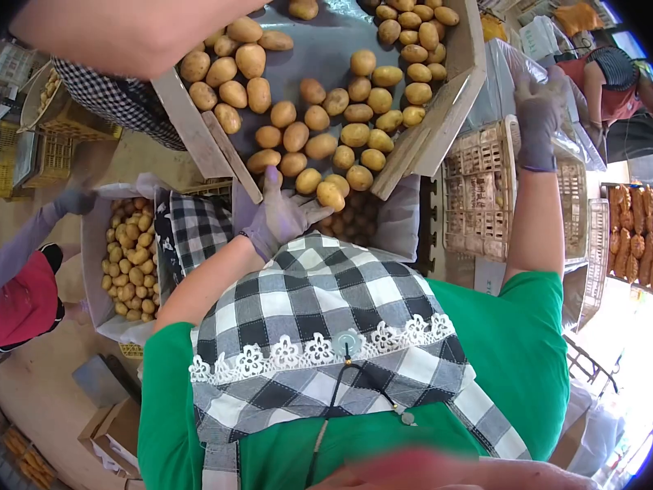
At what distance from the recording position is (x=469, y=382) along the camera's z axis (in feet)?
0.48

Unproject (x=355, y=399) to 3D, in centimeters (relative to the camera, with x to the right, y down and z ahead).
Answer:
(2.2, 11.1, 15.6)

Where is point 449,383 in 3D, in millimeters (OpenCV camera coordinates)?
(96, 104, 153)

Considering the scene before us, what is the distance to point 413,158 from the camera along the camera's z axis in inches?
15.06

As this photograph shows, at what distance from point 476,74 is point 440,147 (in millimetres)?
181

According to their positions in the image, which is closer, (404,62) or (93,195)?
(404,62)

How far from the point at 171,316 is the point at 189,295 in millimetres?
36

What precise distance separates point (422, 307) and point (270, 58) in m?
0.45

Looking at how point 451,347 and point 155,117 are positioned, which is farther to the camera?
point 155,117

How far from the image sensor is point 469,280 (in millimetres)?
753

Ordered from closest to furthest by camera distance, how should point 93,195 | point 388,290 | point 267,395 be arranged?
1. point 267,395
2. point 388,290
3. point 93,195

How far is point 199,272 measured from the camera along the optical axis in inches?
11.71

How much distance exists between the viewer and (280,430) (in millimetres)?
132

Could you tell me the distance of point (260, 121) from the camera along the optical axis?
403 mm

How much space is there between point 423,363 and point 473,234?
1.768 ft

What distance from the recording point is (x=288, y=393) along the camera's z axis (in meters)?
0.15

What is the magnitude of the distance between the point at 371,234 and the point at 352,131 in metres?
0.47

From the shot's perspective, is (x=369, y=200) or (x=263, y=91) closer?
(x=263, y=91)

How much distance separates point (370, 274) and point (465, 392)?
142mm

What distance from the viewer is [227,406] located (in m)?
0.14

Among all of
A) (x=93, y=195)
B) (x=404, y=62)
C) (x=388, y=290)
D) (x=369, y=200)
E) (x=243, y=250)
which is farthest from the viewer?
(x=369, y=200)

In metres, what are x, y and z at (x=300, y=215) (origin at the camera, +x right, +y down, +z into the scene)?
(-0.042, -0.049, 0.411)

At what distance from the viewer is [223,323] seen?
0.21 metres
